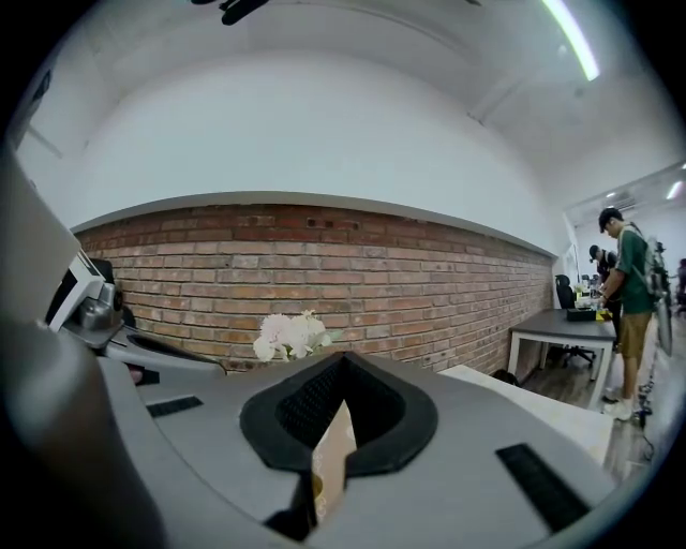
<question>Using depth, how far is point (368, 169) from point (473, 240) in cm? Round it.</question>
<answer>Just about 83 cm.</answer>
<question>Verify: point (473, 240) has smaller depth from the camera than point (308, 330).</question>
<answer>No</answer>
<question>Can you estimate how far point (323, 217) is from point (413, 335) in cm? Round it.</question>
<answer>Estimated: 69 cm.</answer>
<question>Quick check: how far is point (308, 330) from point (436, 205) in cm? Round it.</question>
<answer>Around 76 cm.</answer>
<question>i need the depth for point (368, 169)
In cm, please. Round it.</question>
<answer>Roughly 61 cm from the viewpoint.</answer>
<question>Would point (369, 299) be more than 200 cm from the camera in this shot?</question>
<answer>No</answer>
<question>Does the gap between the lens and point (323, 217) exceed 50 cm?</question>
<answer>Yes</answer>
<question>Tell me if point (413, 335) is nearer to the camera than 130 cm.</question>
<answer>Yes</answer>
